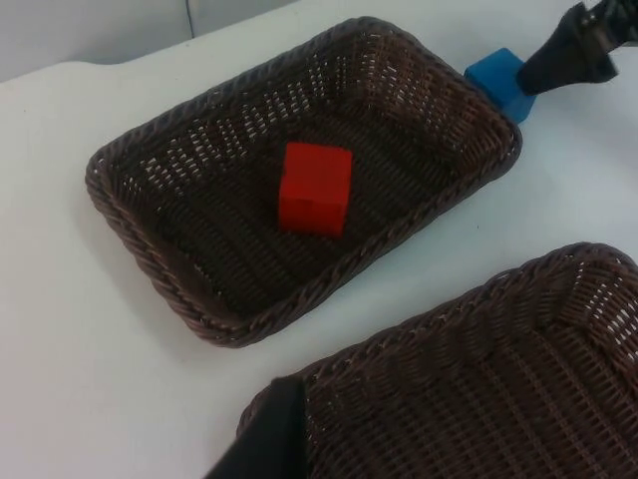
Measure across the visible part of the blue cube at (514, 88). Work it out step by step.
Real size ≈ 6.1 cm
Edge pixels: (483, 59), (532, 105)
Size in pixels = sqrt((532 - 483)^2 + (105 - 59)^2) = 67 px
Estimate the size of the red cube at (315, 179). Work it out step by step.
Real size ≈ 6.5 cm
Edge pixels: (309, 232), (320, 146)
Size in pixels = sqrt((320 - 309)^2 + (232 - 146)^2) = 87 px
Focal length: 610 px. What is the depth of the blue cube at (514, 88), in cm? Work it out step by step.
Distance from the camera = focal length * real size / size in pixels = 610 * 6.1 / 67 = 55.5 cm
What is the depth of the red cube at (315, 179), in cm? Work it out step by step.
Distance from the camera = focal length * real size / size in pixels = 610 * 6.5 / 87 = 45.6 cm
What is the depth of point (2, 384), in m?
0.422
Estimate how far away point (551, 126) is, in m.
0.571
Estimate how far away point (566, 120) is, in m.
0.576
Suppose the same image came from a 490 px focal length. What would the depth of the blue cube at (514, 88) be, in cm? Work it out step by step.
Distance from the camera = focal length * real size / size in pixels = 490 * 6.1 / 67 = 44.6 cm
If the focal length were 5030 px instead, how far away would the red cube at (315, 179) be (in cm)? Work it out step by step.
Distance from the camera = focal length * real size / size in pixels = 5030 * 6.5 / 87 = 375.8 cm
